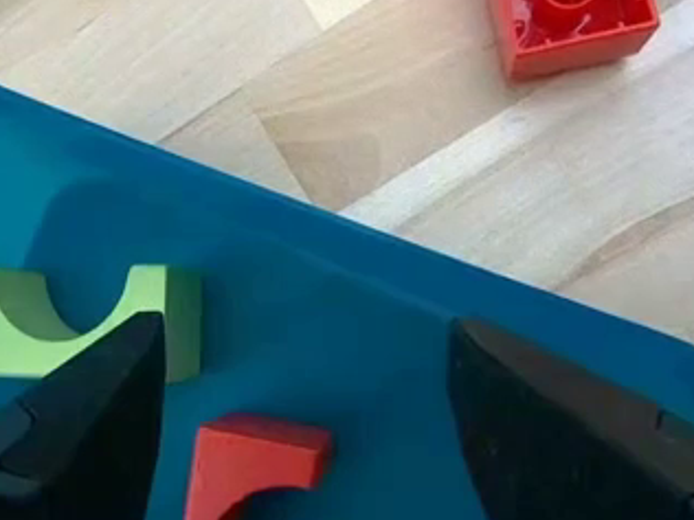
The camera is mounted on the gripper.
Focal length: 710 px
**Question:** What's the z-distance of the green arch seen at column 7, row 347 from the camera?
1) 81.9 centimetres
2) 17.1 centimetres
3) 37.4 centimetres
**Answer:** 2)

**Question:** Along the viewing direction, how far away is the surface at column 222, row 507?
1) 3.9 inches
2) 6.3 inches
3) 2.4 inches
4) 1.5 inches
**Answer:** 2)

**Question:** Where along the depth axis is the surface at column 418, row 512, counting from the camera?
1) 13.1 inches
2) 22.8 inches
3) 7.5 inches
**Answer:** 3)

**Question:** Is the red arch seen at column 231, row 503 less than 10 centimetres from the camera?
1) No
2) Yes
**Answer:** 1)

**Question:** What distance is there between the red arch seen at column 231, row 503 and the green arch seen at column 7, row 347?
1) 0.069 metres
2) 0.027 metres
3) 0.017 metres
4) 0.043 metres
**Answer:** 1)

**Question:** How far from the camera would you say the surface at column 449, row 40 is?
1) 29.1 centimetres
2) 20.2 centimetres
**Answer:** 2)

